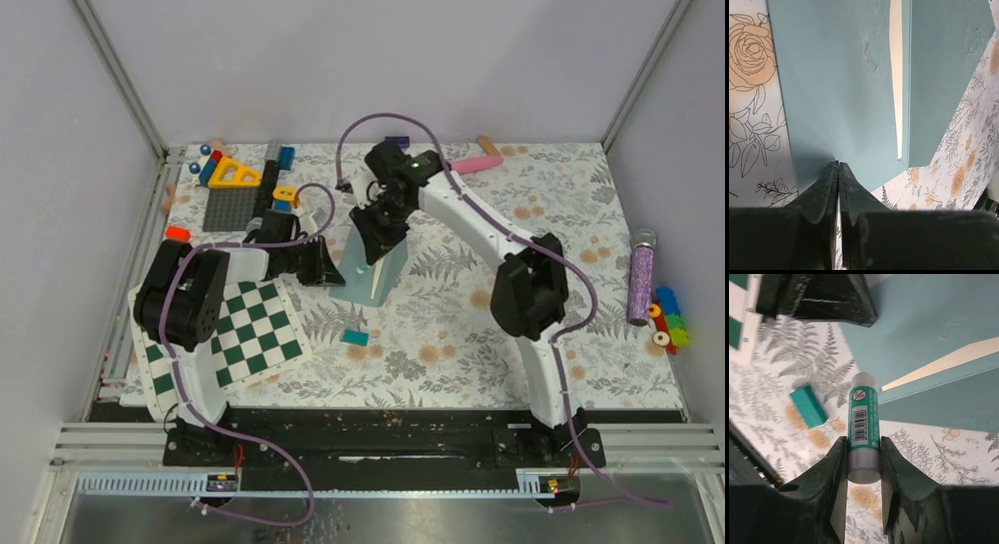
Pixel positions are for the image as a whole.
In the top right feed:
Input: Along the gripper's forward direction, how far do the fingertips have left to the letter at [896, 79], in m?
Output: Approximately 0.065 m.
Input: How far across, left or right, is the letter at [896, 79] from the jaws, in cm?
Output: Right by 4.2 cm.
